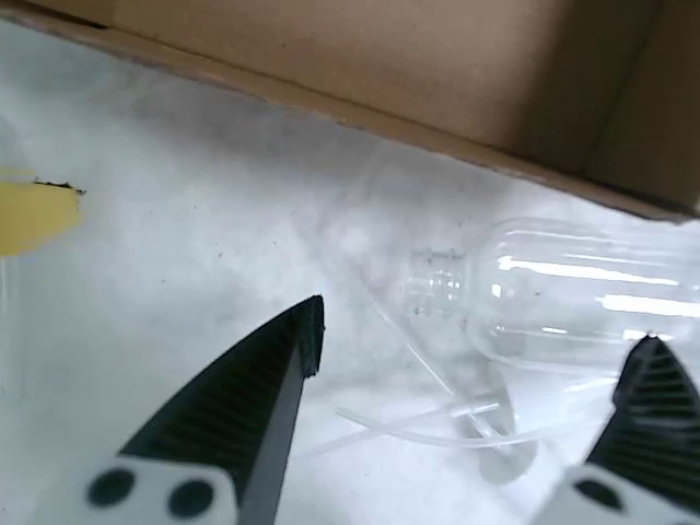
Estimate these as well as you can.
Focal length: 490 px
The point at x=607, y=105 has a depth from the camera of 14.5 centimetres.
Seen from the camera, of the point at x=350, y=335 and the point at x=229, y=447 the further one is the point at x=350, y=335.
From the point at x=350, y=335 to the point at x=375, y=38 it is 9.3 centimetres.
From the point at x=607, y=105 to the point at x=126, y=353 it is 17.4 centimetres.
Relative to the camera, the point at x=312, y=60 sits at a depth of 14.5 centimetres.
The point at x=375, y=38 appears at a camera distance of 14.4 centimetres.
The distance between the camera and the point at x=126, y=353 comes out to 17.2 centimetres.
